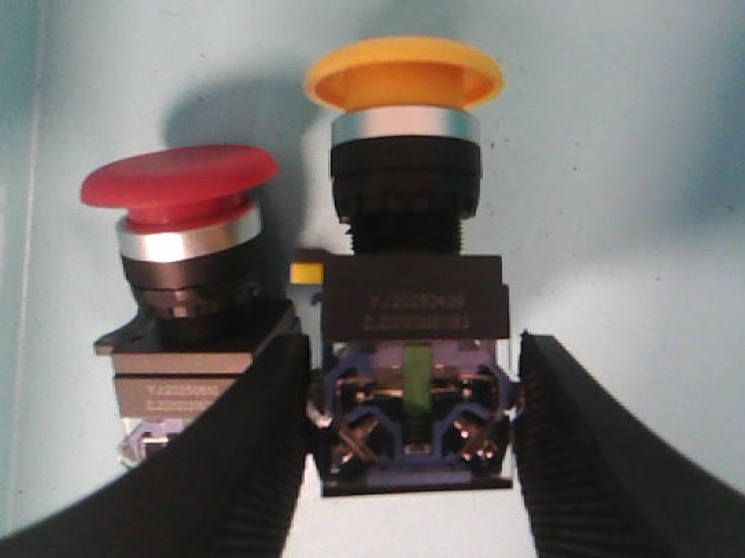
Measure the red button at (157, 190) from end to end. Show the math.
Physical size ~ 3.8 cm
Endpoints: (83, 201), (275, 174)
Apparent size = sqrt((275 - 83)**2 + (201 - 174)**2) = 194 px
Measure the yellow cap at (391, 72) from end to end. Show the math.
Physical size ~ 3.9 cm
Endpoints: (306, 75), (501, 70)
Apparent size = sqrt((501 - 306)**2 + (75 - 70)**2) = 195 px
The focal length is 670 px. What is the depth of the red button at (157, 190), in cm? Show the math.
Depth = focal length * physical size / apparent size = 670 * 3.8 / 194 = 13.1 cm
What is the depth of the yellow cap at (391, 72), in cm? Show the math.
Depth = focal length * physical size / apparent size = 670 * 3.9 / 195 = 13.4 cm
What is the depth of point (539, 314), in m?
0.178
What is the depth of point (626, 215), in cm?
16.8
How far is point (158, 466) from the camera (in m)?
0.074
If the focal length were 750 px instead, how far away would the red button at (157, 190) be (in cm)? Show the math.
Depth = focal length * physical size / apparent size = 750 * 3.8 / 194 = 14.7 cm
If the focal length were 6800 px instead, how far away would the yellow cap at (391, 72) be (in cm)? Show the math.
Depth = focal length * physical size / apparent size = 6800 * 3.9 / 195 = 136.0 cm
